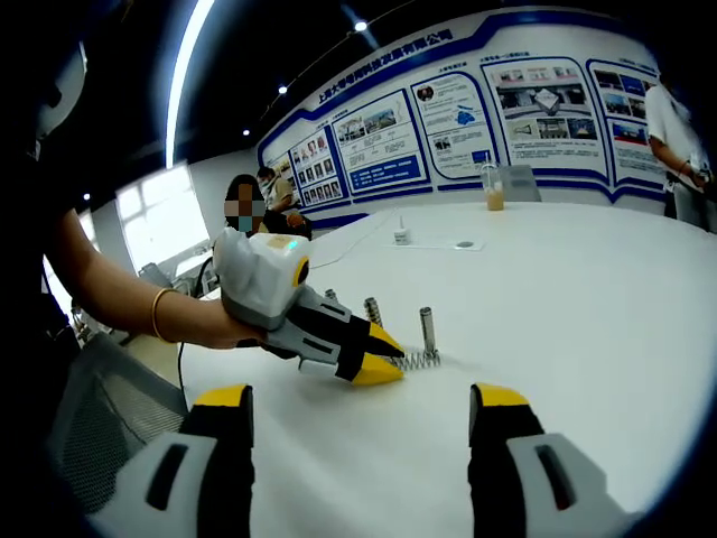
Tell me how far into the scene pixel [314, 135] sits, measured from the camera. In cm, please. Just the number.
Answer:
293.9
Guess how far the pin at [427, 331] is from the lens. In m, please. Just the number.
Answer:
0.221
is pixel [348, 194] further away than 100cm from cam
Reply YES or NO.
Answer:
YES
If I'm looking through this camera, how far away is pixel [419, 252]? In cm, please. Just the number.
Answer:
53.1
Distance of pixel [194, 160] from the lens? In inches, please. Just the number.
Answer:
132.7
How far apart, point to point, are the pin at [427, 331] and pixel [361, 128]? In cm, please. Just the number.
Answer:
285.6
